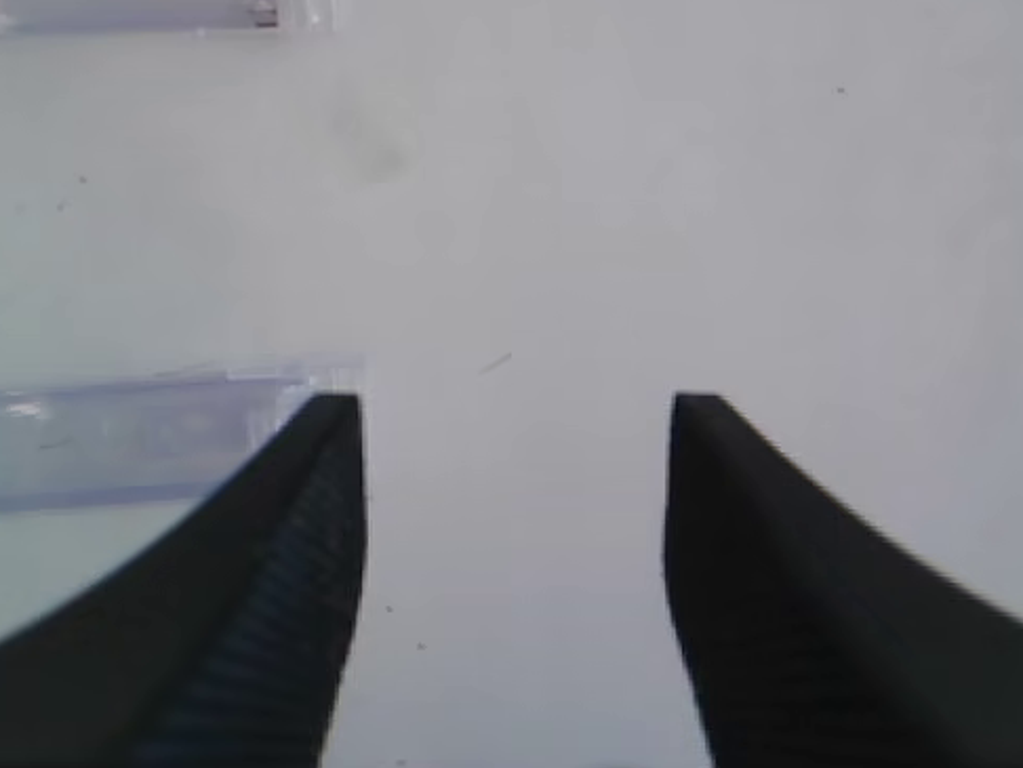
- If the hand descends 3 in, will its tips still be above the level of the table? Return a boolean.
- true
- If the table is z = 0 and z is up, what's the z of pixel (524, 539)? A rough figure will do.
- approx. 0 in
